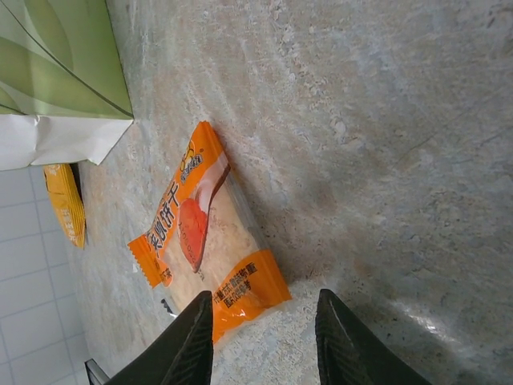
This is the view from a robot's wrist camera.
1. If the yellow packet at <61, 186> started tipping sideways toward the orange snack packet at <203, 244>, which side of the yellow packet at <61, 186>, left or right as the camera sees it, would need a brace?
right
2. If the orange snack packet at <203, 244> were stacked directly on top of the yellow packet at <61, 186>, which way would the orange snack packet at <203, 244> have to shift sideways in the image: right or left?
left
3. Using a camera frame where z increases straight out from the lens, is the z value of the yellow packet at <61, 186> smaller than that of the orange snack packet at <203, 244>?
no
